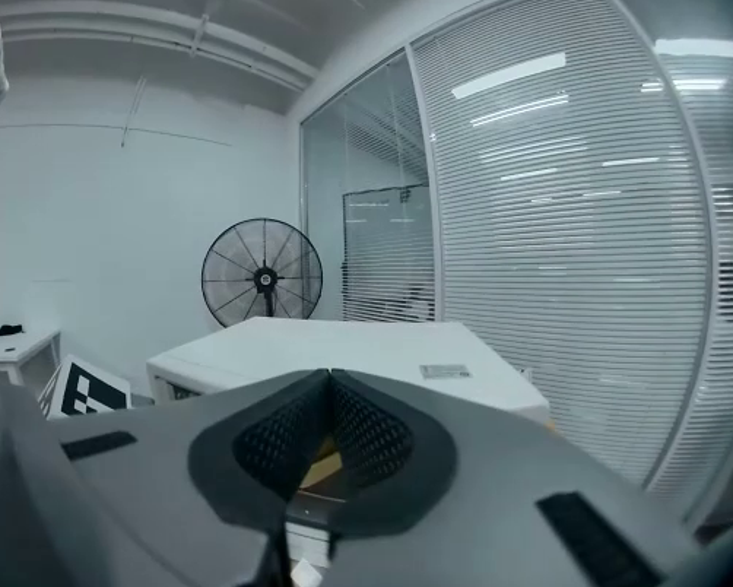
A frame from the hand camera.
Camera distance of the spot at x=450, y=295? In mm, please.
942 mm
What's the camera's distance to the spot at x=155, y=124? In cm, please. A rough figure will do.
85 cm
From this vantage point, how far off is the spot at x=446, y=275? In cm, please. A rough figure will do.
94 cm
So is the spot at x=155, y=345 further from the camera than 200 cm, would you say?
no
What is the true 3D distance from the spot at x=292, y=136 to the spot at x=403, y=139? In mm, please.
1163 mm
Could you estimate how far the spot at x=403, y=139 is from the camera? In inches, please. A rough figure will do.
38 in
